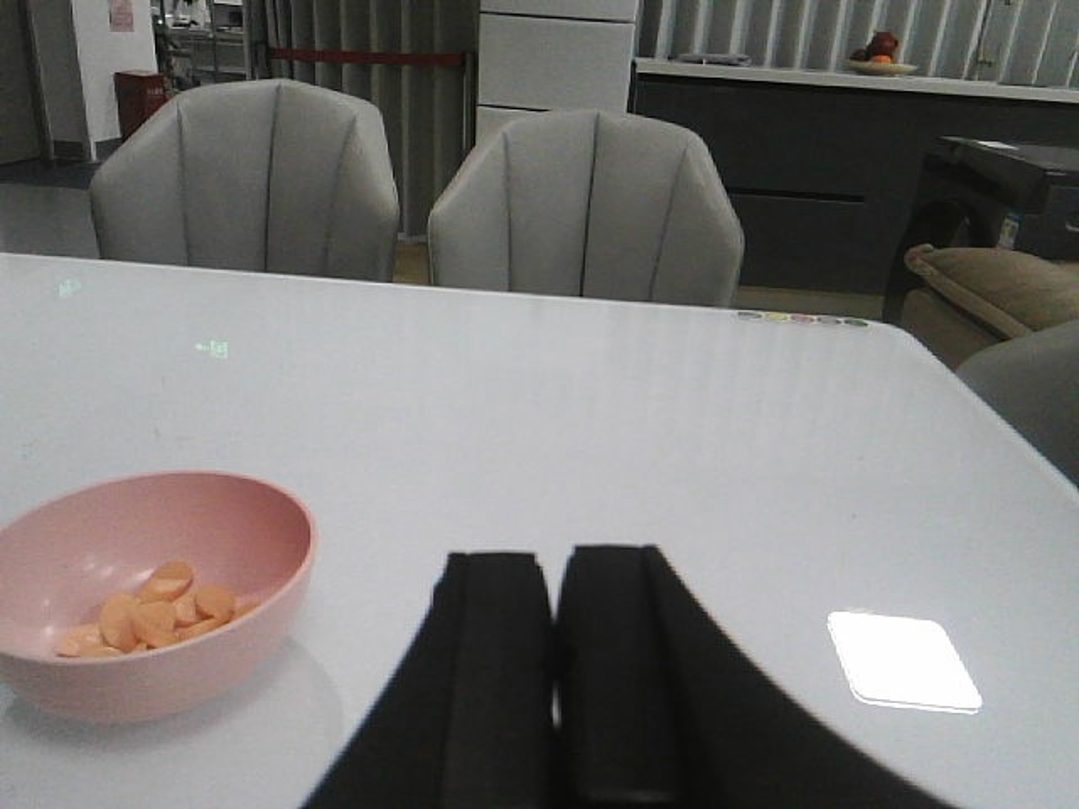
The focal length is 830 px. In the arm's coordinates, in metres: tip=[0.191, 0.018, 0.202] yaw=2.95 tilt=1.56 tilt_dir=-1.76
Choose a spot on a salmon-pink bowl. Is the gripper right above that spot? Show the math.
Salmon-pink bowl: at (91, 543)
Going straight down, the gripper lands at: (556, 613)
Gap right in the picture ≈ -0.200 m
Gap up in the picture ≈ 0.224 m
Picture right, in the arm's axes = (cos(yaw), sin(yaw)) = (cos(2.95), sin(2.95)) = (-0.982, 0.190)
Picture up, in the arm's axes = (-sin(yaw), cos(yaw)) = (-0.190, -0.982)
Move = gap right * picture right + gap up * picture up = -0.200 * (-0.982, 0.190) + 0.224 * (-0.190, -0.982) = (0.154, -0.258) m
Goal = tip + move = (0.191, 0.018) + (0.154, -0.258) = (0.345, -0.240) m
Length of the move = sqrt(0.154^2 + (-0.258)^2) = 0.300 m
Lined up (within 0.02 m)? 0.300 >= 0.02, so no
